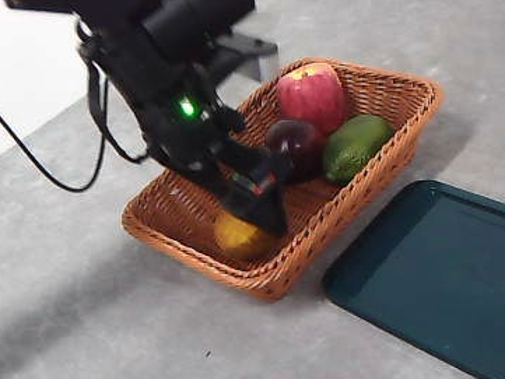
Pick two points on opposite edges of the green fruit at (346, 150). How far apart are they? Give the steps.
Physical size ≈ 7.3 cm
Edge pixels: (325, 173), (380, 117)
Size in the image = sqrt((380 - 325)^2 + (173 - 117)^2) = 78 px
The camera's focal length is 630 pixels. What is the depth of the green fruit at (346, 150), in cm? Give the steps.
Distance = focal length * physical size / size in the image = 630 * 7.3 / 78 = 59.0 cm
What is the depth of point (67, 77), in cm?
154.1
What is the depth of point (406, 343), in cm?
49.2
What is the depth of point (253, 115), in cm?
65.5
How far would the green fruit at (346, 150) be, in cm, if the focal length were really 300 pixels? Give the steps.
Distance = focal length * physical size / size in the image = 300 * 7.3 / 78 = 28.1 cm
